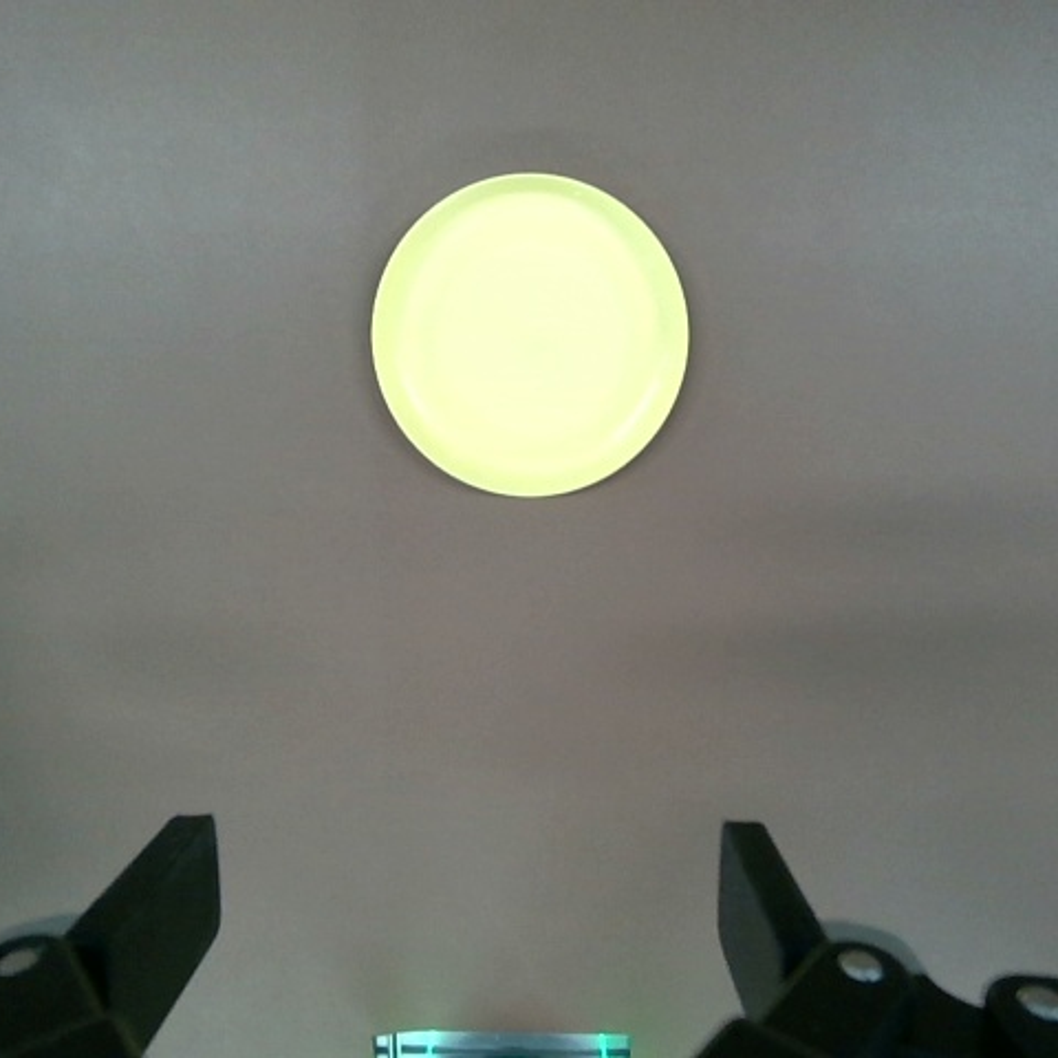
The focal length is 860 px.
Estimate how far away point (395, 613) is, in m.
0.559
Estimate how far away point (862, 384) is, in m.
0.520
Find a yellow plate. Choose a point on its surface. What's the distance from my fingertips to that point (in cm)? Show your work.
Where the fingertips would meet: at (478, 843), depth ≈ 16.4 cm
Yellow plate: at (532, 329), depth ≈ 51.0 cm
Forward = object depth - fingertip depth = 51.0 - 16.4 = 34.6 cm
Right of the fingertips ≈ 0.9 cm
Down from the fingertips ≈ -18.1 cm
Distance = sqrt(forward^2 + right^2 + down^2) = sqrt(34.6^2 + 0.9^2 + (-18.1)^2) = 39.1 cm
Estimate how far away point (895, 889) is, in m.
0.603
